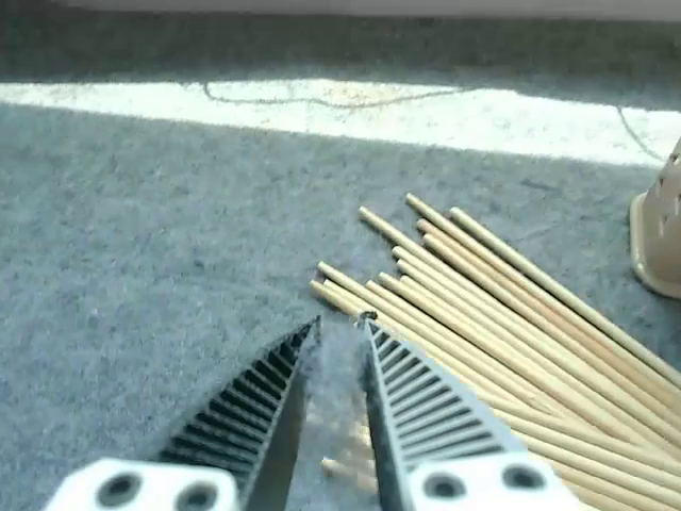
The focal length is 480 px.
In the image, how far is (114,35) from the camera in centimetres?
45.1

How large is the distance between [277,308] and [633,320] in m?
0.180

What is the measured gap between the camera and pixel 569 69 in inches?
14.53

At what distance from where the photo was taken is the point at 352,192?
306 mm

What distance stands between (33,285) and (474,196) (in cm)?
26.6

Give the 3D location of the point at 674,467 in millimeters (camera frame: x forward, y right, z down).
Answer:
(188, 132, 84)

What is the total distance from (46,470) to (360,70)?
0.335 meters

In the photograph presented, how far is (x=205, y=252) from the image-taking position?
0.284 metres

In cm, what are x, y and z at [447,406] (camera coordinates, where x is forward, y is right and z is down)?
(9.7, 2.2, 3.1)

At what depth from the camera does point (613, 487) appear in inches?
7.35

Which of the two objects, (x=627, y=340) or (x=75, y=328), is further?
(x=75, y=328)

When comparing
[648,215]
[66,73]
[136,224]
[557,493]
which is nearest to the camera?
[557,493]

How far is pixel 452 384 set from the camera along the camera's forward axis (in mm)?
103

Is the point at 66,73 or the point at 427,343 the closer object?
the point at 427,343

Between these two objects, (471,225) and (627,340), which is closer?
(627,340)

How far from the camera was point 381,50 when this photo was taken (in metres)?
0.404

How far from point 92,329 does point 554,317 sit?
239 millimetres

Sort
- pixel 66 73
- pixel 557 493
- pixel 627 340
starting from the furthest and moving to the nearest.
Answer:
1. pixel 66 73
2. pixel 627 340
3. pixel 557 493

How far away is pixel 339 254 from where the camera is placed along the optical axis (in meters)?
0.276

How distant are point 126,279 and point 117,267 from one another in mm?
12

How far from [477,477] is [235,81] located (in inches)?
14.85

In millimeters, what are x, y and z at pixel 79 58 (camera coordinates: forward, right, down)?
(431, -233, -176)

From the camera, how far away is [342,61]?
1.307 ft
